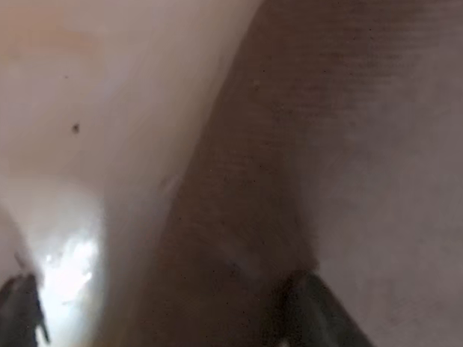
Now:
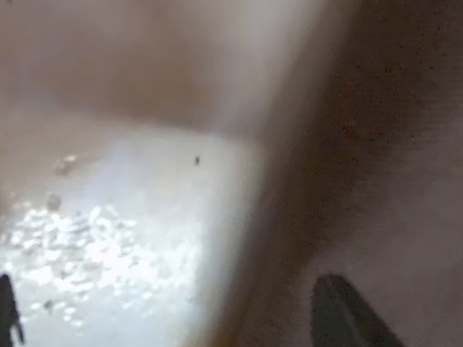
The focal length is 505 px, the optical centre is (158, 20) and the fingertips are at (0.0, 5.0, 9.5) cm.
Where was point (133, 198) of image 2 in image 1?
out of view
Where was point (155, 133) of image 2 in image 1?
[21, 88]
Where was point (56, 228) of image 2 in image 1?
out of view
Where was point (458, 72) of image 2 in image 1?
[385, 18]
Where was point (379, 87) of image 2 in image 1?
[291, 39]
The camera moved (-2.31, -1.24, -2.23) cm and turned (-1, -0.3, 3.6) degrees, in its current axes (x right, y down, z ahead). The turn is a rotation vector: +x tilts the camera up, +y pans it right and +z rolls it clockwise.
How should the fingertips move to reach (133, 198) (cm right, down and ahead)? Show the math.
In image 1: out of view, so can't triangulate
Depth by eye ~ 11.5 cm
Right of the camera ~ -0.6 cm
Down from the camera ~ 3.8 cm
From the fingertips = (right, down, depth) - fingertips = (-0.6, 3.8, 11.5) - (0.0, 5.0, 9.5) = (-0.6, -1.2, 2.0) cm
Would closing now pinch that exact spot? no
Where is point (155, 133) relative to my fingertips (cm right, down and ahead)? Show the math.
In image 1: (21, 88)
Lens distortion: small
With the camera's turn undone = (21, 88) rotated by (1, 0.3, -3.6) degrees = (28, 87)
Parallax in x = 28 - 155 = -127 px
Pixels from centre = 28 - 158 = -130 px
Depth = (focal length * move right - pixels from centre * move ahead) / parallax = (505 * (-2.31) - (-130) * (-2.23)) / (-127) = (-1166.55 - 289.9) / (-127) = -1456.45 / (-127) = 11.5 cm
Right of the camera ~ -0.1 cm
Down from the camera ~ 2.4 cm
From the fingertips = (right, down, depth) - fingertips = (-0.1, 2.4, 11.5) - (0.0, 5.0, 9.5) = (-0.1, -2.6, 2.0) cm
Would closing now pinch that exact spot? no
